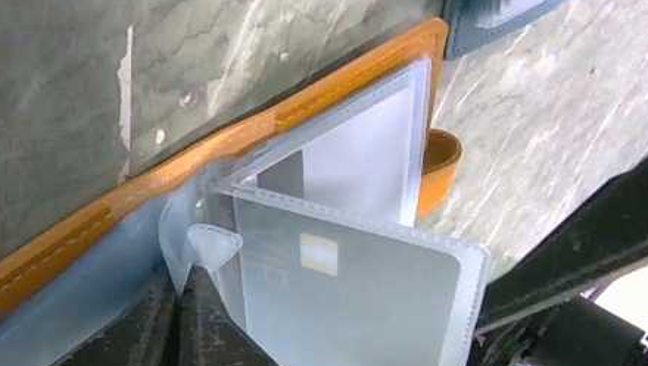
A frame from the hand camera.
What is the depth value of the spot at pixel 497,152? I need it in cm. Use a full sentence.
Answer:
The spot at pixel 497,152 appears at a camera distance of 28.7 centimetres.
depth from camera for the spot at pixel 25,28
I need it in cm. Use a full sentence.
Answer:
The z-distance from the camera to the spot at pixel 25,28 is 9.4 centimetres.
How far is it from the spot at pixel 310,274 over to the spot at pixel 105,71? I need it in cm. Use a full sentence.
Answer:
In the real scene, the spot at pixel 310,274 and the spot at pixel 105,71 are separated by 6.1 centimetres, point to point.
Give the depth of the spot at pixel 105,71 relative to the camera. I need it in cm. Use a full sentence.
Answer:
In camera coordinates, the spot at pixel 105,71 has a depth of 10.9 centimetres.
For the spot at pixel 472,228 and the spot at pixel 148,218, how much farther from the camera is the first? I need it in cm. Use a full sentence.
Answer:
The camera's distance to the spot at pixel 472,228 is greater than its distance to the spot at pixel 148,218 by 18.1 centimetres.
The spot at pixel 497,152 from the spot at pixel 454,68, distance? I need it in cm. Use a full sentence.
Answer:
The vector from the spot at pixel 497,152 to the spot at pixel 454,68 has a length of 7.9 centimetres.
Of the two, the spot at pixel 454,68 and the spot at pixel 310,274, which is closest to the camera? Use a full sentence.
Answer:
Checking the spot at pixel 454,68 against the spot at pixel 310,274, the one with less depth is the spot at pixel 310,274.
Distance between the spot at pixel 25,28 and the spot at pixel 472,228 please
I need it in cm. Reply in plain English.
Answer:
Straight-line distance, the spot at pixel 25,28 to the spot at pixel 472,228: 25.0 centimetres.
